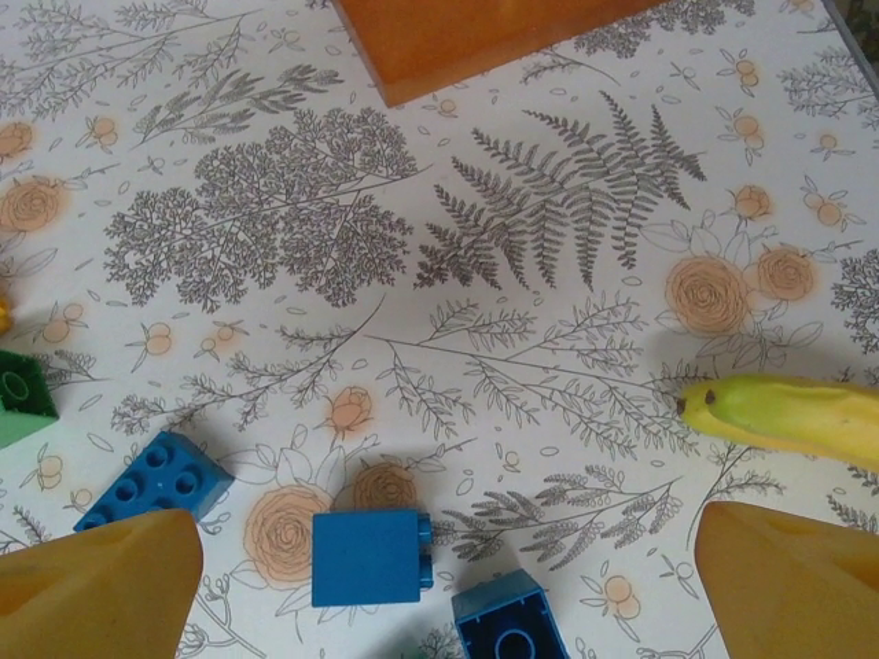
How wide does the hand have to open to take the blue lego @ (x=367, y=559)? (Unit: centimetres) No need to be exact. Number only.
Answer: 3
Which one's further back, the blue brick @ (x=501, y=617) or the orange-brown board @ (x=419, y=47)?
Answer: orange-brown board
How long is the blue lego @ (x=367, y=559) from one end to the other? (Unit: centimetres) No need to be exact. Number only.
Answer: 4
